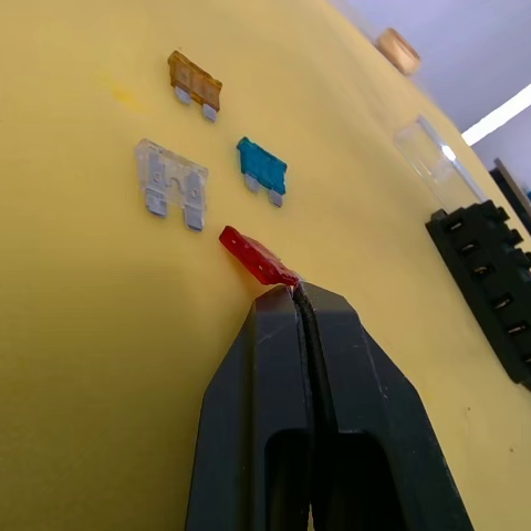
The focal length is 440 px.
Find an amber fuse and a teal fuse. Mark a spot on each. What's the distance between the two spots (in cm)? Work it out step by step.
Amber fuse: pixel (195, 81), depth ~ 15.7 cm
Teal fuse: pixel (261, 167), depth ~ 15.6 cm
Difference across the image ~ 3.9 cm
Depth difference = 15.7 - 15.6 = 0.1 cm
Straight-line distance = sqrt(difference across the image**2 + depth difference**2) = sqrt(3.9**2 + 0.1**2) = 3.9 cm
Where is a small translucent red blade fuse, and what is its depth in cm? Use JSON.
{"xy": [259, 257], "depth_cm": 11.3}
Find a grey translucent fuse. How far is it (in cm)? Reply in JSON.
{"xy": [172, 184], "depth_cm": 11.7}
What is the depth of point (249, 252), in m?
0.115
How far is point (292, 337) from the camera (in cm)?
7.0
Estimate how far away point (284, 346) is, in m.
0.069
